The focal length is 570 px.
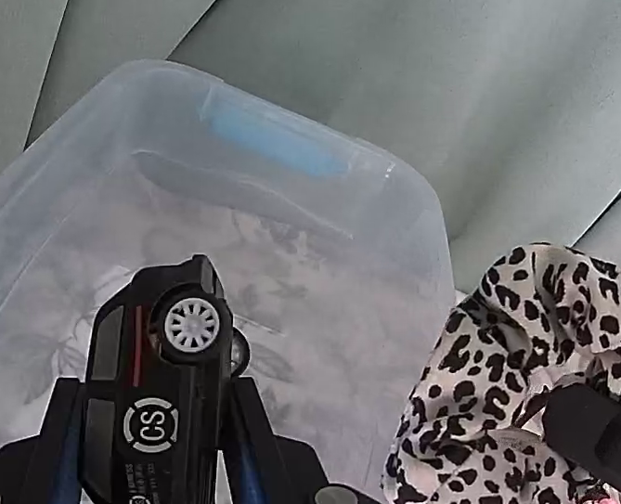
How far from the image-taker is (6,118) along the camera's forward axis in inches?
12.49

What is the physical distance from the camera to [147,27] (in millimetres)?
367

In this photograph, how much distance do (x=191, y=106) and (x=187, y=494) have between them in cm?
31.6

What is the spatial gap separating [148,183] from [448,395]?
322 millimetres

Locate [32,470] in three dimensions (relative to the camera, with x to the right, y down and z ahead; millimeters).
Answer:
(-41, 34, 76)

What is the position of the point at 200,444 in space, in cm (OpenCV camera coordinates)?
(-1.8, 3.4, 9.6)

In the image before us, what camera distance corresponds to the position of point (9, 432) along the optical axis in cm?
29.3

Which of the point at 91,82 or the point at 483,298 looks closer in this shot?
the point at 483,298

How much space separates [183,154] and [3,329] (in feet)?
0.575

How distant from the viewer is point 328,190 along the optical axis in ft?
1.269

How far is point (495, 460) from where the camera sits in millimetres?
138

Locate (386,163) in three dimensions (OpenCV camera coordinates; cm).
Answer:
(5.2, -5.7, 37.4)

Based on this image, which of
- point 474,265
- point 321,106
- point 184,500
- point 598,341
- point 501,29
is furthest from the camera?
point 474,265

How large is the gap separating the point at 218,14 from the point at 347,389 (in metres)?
0.300

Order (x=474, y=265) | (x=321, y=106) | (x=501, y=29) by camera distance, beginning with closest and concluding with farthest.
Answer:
(x=501, y=29) → (x=321, y=106) → (x=474, y=265)

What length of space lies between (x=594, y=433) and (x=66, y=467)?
0.117 m

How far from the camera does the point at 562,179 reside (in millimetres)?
447

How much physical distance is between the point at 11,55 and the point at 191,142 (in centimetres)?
13.7

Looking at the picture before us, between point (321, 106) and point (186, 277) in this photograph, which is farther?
point (321, 106)

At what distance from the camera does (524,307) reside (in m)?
0.140

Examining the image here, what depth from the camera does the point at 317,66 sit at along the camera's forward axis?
40.9 centimetres

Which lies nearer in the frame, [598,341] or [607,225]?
[598,341]

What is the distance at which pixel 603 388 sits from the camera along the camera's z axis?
131 millimetres
